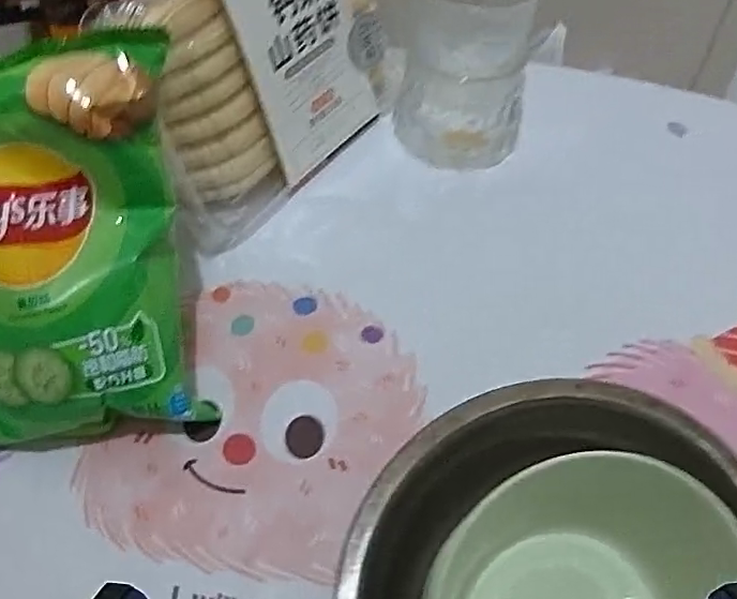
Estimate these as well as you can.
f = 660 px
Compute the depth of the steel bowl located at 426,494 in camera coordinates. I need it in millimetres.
239 mm
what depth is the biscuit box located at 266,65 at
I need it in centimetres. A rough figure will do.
33 cm
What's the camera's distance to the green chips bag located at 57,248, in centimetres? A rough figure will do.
26 cm
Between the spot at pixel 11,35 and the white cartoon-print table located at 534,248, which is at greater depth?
the spot at pixel 11,35
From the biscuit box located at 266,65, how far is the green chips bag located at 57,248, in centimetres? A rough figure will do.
14 cm
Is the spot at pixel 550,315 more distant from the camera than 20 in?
no
